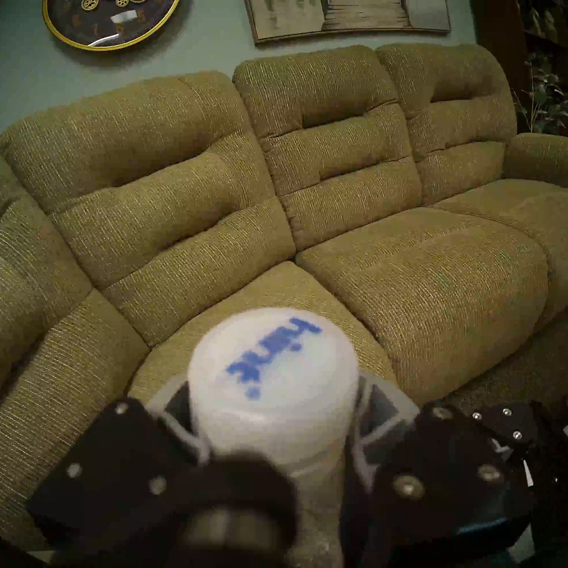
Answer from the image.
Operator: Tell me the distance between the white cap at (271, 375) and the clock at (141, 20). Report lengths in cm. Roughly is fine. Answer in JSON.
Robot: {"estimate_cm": 140}
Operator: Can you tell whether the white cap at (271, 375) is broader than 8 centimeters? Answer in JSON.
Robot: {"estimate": false}
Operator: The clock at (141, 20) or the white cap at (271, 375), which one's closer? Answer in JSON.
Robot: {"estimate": "white cap"}
